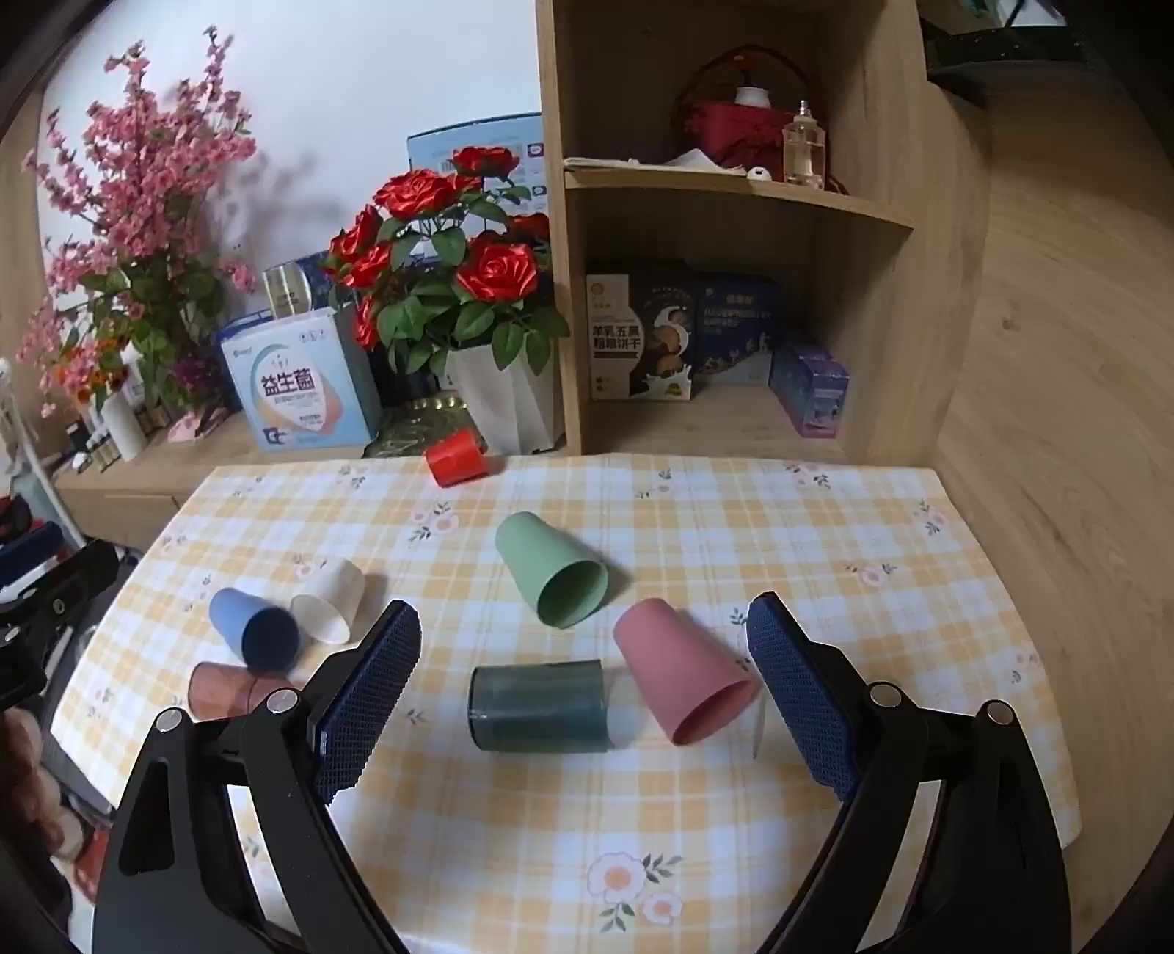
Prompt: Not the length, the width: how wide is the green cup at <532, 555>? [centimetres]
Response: 6.4 centimetres

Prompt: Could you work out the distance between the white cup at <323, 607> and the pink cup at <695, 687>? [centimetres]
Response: 31.7 centimetres

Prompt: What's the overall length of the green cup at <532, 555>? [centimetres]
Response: 11.7 centimetres

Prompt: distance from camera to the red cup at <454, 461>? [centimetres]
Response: 53.9 centimetres

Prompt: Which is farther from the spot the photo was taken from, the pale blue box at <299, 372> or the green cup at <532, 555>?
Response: the pale blue box

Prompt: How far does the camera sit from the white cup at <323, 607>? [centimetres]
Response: 35.2 centimetres

